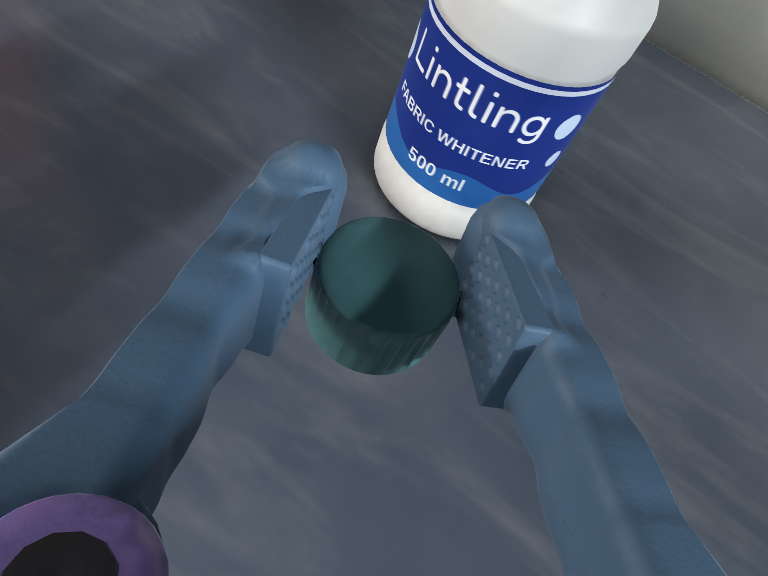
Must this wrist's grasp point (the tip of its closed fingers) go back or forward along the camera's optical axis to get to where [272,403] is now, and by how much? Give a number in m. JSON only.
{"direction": "forward", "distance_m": 0.046}

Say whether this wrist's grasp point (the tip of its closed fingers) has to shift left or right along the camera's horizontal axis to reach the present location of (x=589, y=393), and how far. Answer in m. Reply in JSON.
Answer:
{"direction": "right", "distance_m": 0.030}

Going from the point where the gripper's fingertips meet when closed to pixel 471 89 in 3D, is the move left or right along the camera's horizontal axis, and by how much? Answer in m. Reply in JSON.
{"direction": "right", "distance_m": 0.023}

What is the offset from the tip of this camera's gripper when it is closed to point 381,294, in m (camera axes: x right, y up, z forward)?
(-0.004, -0.015, -0.011)

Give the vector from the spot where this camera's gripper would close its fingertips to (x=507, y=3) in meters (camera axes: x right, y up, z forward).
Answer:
(0.030, 0.062, 0.025)

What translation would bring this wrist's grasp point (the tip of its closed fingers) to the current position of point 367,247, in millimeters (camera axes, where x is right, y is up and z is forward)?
(-7, -5, -6)

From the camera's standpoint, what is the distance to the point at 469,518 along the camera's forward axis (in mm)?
177

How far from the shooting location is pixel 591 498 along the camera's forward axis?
0.276 feet

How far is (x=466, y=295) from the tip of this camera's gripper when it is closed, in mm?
22

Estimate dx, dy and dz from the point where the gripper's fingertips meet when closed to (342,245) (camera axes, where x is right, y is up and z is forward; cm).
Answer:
(-1.2, -0.4, -0.7)

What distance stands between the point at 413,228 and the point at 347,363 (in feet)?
0.111

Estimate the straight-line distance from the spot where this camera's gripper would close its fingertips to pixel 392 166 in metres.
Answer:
0.096

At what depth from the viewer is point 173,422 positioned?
73 millimetres

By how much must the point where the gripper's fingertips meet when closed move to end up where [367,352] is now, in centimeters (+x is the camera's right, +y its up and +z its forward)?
(-0.7, -2.7, -1.0)

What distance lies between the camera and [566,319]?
0.363 ft

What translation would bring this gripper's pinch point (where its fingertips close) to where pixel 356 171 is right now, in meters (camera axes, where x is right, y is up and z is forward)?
(-0.014, 0.034, 0.109)

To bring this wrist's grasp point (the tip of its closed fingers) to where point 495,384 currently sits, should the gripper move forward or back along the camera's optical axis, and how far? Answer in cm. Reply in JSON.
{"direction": "back", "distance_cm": 2.5}

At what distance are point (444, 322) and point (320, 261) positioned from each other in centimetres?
2.9

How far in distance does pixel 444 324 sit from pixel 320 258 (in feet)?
0.096

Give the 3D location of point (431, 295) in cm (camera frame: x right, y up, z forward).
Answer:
(1.0, -0.2, 12.7)
